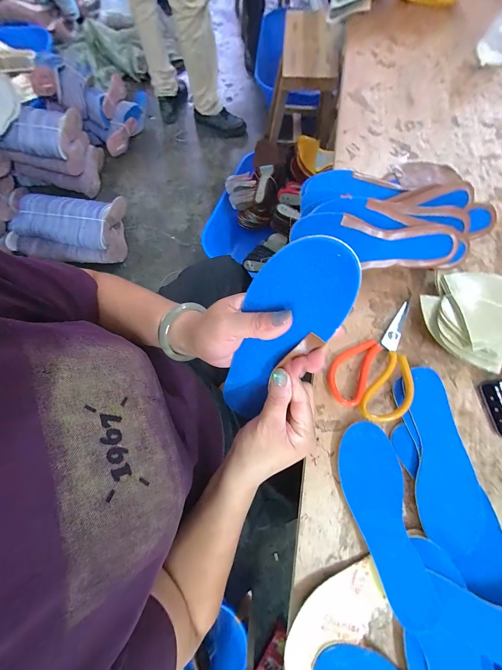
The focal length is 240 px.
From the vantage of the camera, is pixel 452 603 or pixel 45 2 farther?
pixel 45 2

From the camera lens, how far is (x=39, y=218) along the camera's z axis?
1051 millimetres

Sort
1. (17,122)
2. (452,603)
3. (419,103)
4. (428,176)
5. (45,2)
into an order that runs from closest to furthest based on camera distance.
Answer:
(452,603)
(428,176)
(419,103)
(17,122)
(45,2)

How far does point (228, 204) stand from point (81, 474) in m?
1.162

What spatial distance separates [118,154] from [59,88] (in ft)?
0.993

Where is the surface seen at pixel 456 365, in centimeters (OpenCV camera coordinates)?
(29.9, 4.7, 35.9)

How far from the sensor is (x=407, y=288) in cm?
39.2

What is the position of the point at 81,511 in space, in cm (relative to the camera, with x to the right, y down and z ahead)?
(-11.1, 11.7, 15.3)

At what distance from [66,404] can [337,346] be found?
33.0 cm

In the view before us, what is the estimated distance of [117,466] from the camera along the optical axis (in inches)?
7.12

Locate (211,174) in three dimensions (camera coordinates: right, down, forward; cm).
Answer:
(-21.8, -85.0, 135.7)

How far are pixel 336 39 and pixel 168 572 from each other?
1.415 metres

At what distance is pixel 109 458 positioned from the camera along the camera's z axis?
0.179 meters

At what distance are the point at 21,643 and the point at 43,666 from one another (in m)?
0.019

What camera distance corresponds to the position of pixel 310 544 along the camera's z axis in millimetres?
301

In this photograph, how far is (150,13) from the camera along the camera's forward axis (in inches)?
43.93

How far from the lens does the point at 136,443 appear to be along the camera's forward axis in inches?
7.79

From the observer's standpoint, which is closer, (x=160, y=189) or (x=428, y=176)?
(x=428, y=176)

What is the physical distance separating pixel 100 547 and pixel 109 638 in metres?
0.054

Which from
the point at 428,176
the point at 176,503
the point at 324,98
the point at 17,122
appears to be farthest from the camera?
the point at 17,122

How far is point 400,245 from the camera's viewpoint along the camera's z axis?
34.4 cm

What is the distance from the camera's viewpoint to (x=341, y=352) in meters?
0.363

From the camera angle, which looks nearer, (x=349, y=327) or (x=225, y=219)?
(x=349, y=327)
